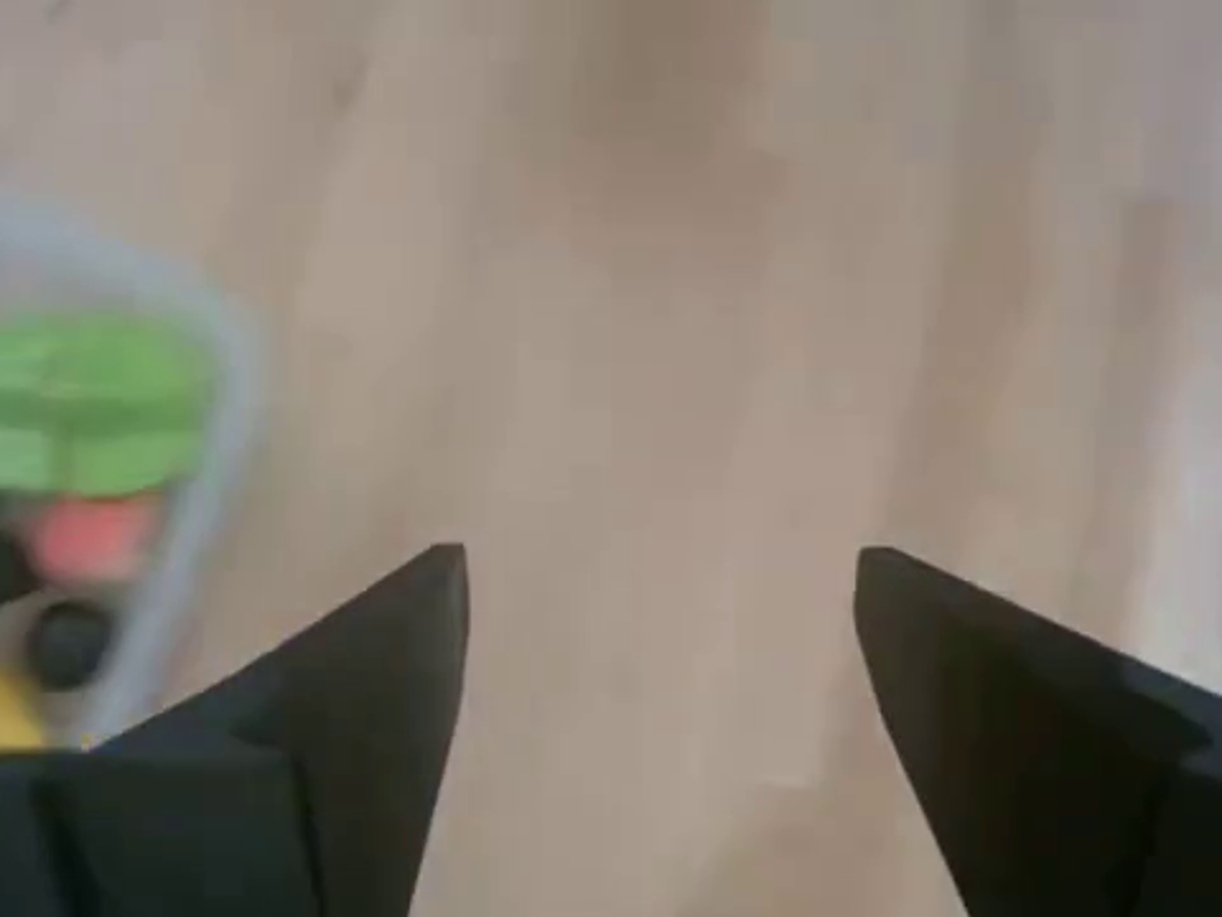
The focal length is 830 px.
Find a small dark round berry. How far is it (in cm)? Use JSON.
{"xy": [70, 638], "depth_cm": 22.1}
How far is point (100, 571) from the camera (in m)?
0.220
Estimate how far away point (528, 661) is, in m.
0.283
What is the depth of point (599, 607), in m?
0.292
